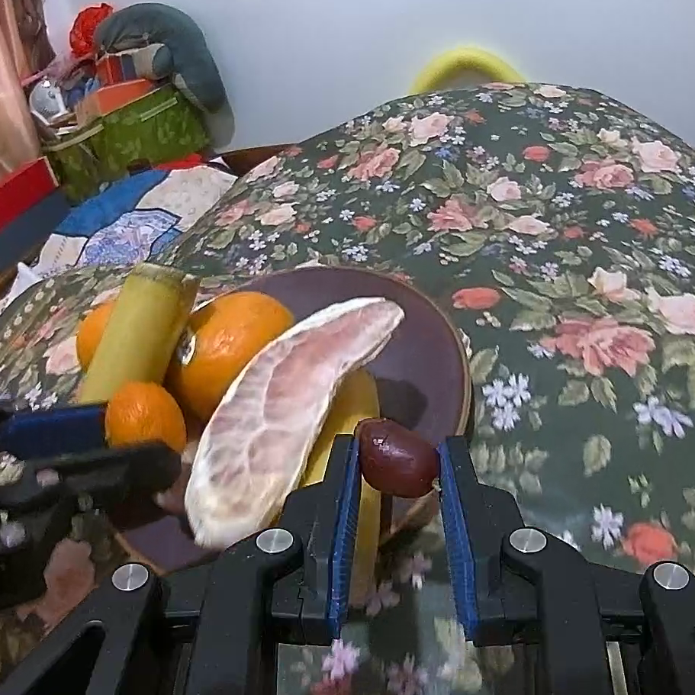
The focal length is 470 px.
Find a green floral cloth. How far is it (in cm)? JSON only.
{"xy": [636, 304], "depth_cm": 26.6}
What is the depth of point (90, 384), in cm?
16.8
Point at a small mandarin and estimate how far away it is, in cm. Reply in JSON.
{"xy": [144, 415], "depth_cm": 14.6}
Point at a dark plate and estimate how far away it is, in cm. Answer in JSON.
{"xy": [430, 327], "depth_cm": 23.0}
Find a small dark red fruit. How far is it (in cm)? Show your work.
Pixel: (396, 458)
Edge pixels: (397, 423), (397, 497)
Apparent size = 497 − 423 = 74 px
Physical size ≈ 1.9 cm
Depth = focal length × physical size ÷ apparent size = 470 × 1.9 ÷ 74 = 12.1 cm
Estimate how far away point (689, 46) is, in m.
0.923
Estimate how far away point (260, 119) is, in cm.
152.6
